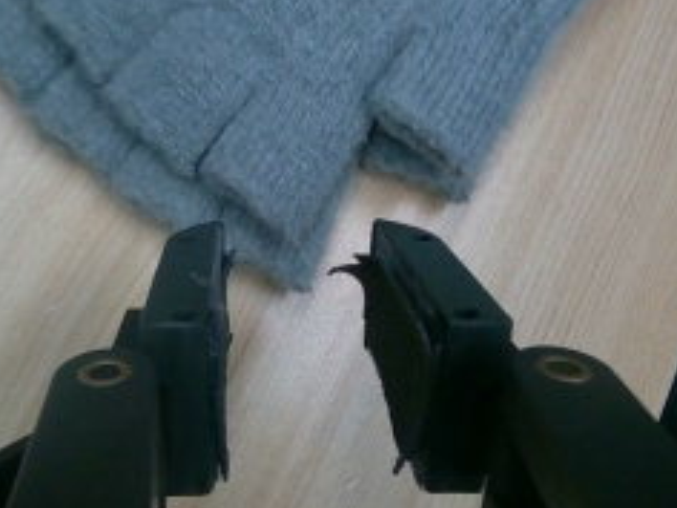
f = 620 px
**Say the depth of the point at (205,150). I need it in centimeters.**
Roughly 13 cm from the viewpoint.

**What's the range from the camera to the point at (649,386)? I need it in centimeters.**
The point at (649,386) sits about 18 cm away.

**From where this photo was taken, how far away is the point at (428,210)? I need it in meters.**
Around 0.16 m.

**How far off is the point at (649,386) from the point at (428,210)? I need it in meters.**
That's roughly 0.08 m.

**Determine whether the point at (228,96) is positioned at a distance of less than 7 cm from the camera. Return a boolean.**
false

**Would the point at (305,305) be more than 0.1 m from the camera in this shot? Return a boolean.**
true

